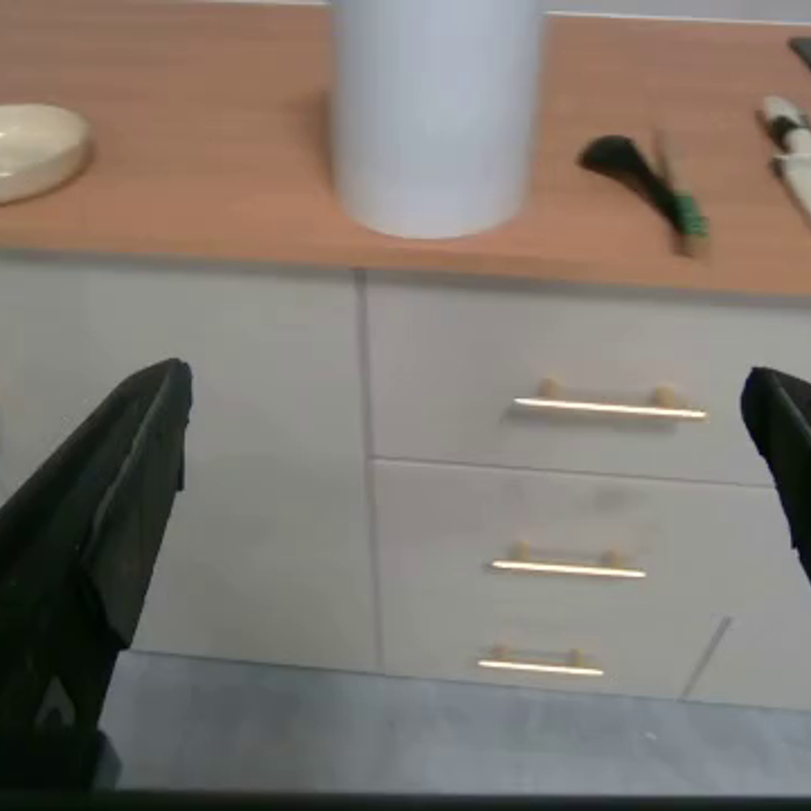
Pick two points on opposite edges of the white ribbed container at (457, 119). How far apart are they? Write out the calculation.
Real size ≈ 14.2 cm
Edge pixels: (332, 119), (535, 119)
Apparent size = 535 − 332 = 203 px
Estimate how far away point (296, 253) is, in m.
0.526
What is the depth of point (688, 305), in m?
0.546
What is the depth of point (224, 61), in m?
0.802
